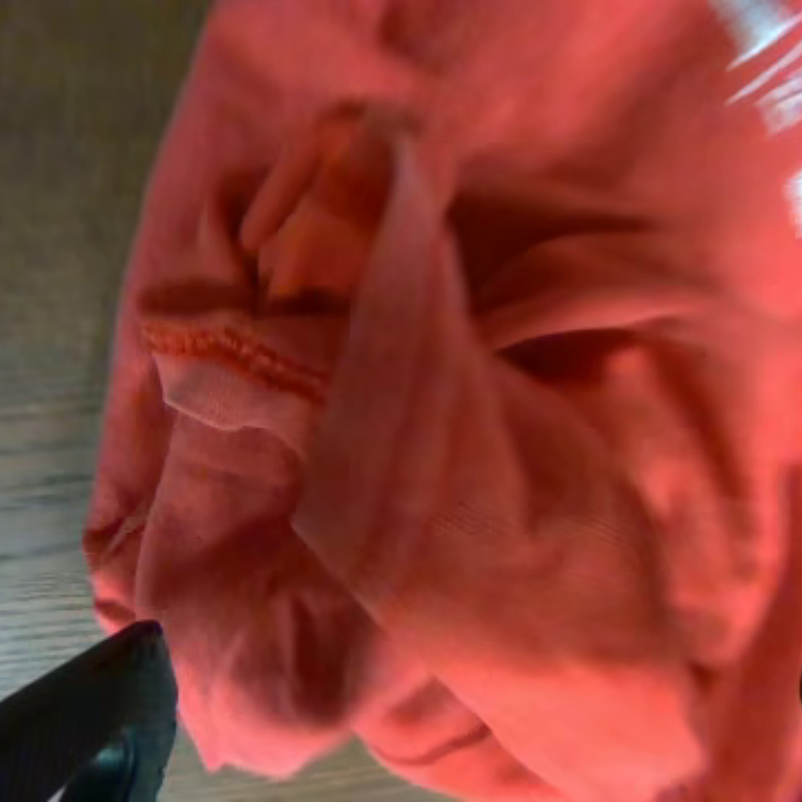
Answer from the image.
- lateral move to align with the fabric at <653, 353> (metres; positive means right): 0.028
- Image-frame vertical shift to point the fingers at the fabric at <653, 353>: up
